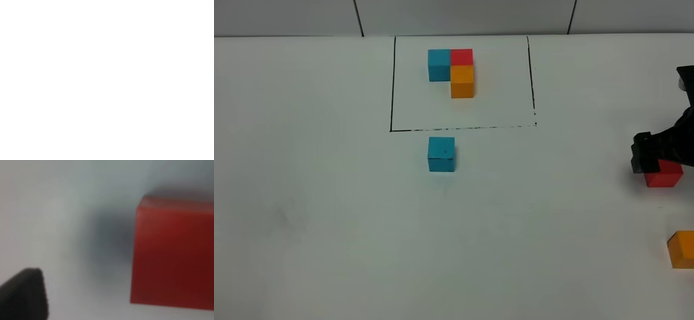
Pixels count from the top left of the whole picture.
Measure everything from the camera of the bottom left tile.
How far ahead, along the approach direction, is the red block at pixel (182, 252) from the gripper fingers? 1.5 cm
